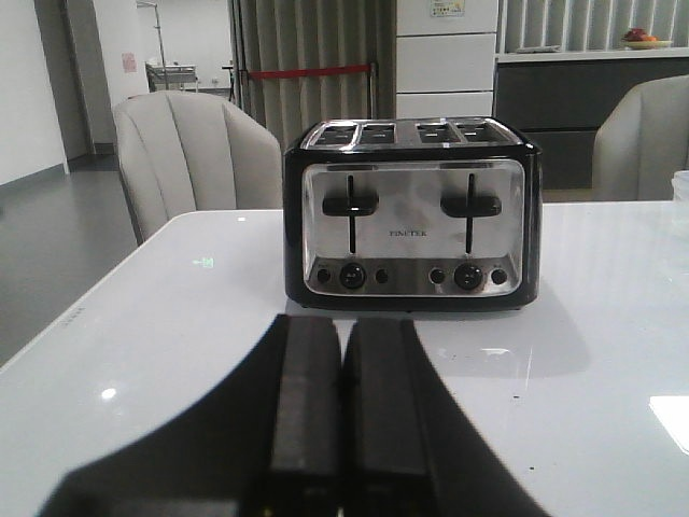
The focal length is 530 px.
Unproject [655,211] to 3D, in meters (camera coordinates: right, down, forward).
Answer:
(0.496, -0.037, 0.854)

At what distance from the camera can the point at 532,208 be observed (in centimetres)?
50.0

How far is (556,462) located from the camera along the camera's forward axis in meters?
0.353

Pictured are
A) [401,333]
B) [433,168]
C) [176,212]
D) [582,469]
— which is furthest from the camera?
[176,212]

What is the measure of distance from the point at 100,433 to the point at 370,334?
1.199 ft

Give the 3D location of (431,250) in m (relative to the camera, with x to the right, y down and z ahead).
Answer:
(0.086, 0.016, 0.526)

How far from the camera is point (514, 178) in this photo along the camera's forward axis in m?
0.495

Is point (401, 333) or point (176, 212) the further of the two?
point (176, 212)

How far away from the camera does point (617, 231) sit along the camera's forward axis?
77.6 cm

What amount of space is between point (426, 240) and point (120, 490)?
47.5 cm

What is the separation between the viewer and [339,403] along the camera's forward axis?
91 millimetres

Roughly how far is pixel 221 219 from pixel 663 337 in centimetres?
65.7

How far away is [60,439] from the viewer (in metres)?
0.391

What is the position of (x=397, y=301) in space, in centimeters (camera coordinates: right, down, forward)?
(5.3, 6.7, 53.2)

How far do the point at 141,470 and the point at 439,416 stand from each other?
0.045 metres

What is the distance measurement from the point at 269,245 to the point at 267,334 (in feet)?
2.195

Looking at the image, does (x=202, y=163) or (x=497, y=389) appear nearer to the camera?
(x=497, y=389)

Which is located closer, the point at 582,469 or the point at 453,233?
the point at 582,469

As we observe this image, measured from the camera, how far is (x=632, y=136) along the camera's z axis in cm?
156.8

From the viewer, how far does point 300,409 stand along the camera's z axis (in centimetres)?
8.5

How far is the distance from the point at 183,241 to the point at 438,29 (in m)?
2.685

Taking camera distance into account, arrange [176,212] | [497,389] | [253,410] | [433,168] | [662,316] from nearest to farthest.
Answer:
[253,410]
[497,389]
[433,168]
[662,316]
[176,212]

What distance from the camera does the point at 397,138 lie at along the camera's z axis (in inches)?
22.65
